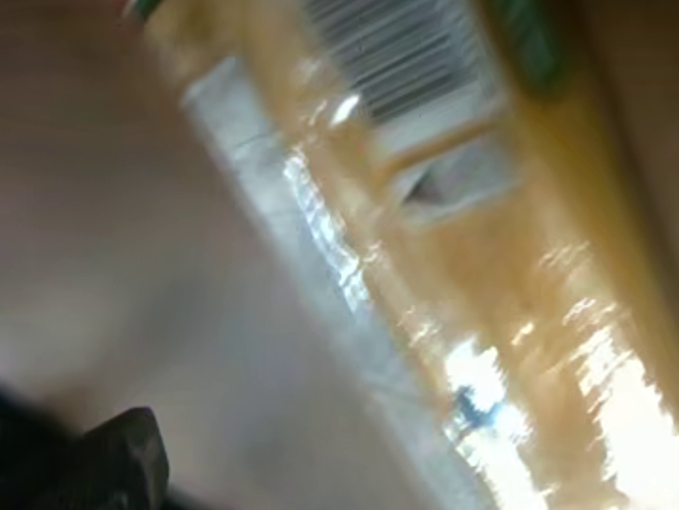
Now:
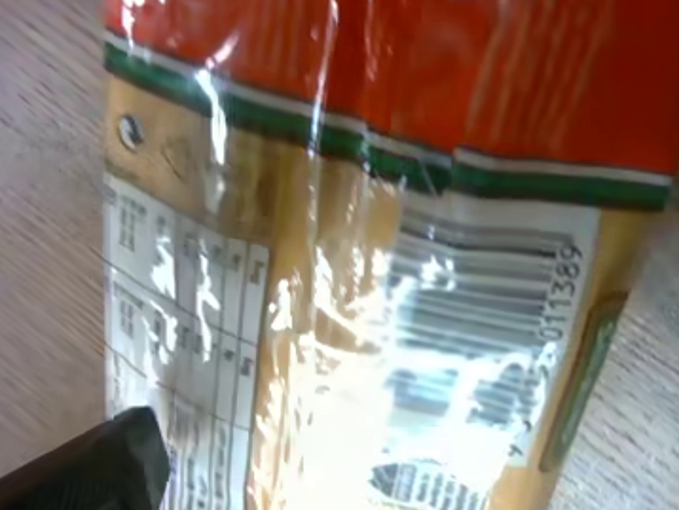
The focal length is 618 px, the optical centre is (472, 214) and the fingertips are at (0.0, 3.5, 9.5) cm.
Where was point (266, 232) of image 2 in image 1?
[228, 45]
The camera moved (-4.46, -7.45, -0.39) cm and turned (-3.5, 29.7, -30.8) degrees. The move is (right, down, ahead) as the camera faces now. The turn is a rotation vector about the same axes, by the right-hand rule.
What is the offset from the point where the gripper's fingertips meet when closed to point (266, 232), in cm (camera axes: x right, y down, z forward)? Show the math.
Same point in image 1: (228, 45)
Lens distortion: small
With the camera's turn undone = (228, 45) rotated by (3.5, -29.7, 30.8) degrees = (-65, -326)
Disparity in y = -326 − 232 = -558 px
Pixels from centre = -326 − 214 = -540 px
Depth = (focal length × move down − pixels from centre × move ahead) ÷ disparity = (618 × (-7.45) − (-540) × (-0.39)) ÷ (-558) = (-4604.1 − 210.6) ÷ (-558) = -4814.7 ÷ (-558) = 8.6 cm
Right of the camera = (x − centre x) × depth ÷ focal length = (266 − 472) × 8.6 ÷ 618 = -2.9 cm
Down from the camera = (y − centre y) × depth ÷ focal length = (232 − 214) × 8.6 ÷ 618 = 0.3 cm
Offset = (right, down, depth) − fingertips = (-2.9, 0.3, 8.6) − (0.0, 3.5, 9.5) = (-2.9, -3.2, -0.9) cm
Between the fingers? no
